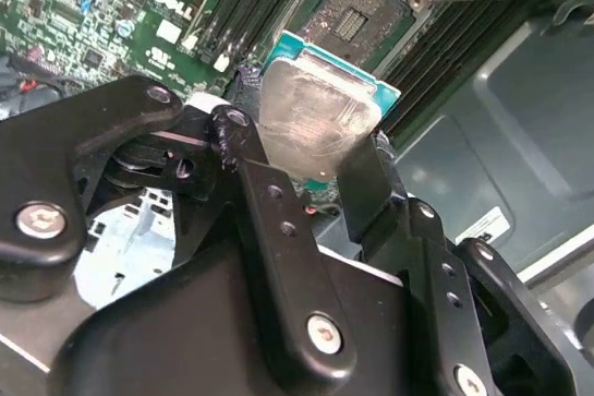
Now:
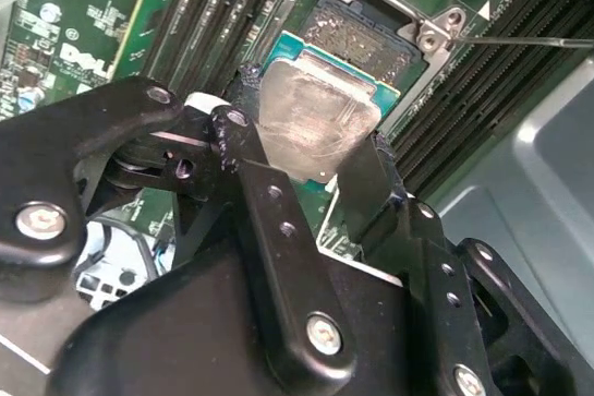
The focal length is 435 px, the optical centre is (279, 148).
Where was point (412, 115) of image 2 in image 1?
[402, 58]
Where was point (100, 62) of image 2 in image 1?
[181, 4]
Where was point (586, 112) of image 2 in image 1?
[522, 58]
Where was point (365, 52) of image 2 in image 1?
[372, 7]
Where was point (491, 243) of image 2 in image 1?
[453, 149]
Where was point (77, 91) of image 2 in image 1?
[160, 25]
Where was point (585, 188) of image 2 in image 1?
[516, 105]
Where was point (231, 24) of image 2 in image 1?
out of view
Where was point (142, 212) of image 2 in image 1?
hidden
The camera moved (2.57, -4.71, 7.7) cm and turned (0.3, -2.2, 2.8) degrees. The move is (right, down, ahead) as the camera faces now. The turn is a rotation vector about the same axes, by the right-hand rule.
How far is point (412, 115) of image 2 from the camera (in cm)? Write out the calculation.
In image 1: (402, 58)
Lens distortion: small
Corrected for the turn = (402, 58) rotated by (-0.3, 2.2, -2.8) degrees = (416, 53)
Shift in y = 53 − 115 = -62 px
Pixels from centre = 53 − 148 = -95 px
Depth = (focal length × move down − pixels from centre × move ahead) / shift = (435 × (-4.71) − (-95) × 7.7) / (-62) = (-2048.85 − (-731.5)) / (-62) = -1317.35 / (-62) = 21.2 cm
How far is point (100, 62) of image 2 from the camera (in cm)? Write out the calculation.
In image 1: (181, 4)
Lens distortion: small
Corrected for the turn = (181, 4) rotated by (-0.3, 2.2, -2.8) degrees = (192, 12)
Shift in x = 192 − 100 = 92 px
Pixels from centre = 192 − 279 = -87 px
Depth = (focal length × move right − pixels from centre × move ahead) / shift = (435 × 2.57 − (-87) × 7.7) / 92 = (1117.95 − (-669.9)) / 92 = 1787.85 / 92 = 19.4 cm
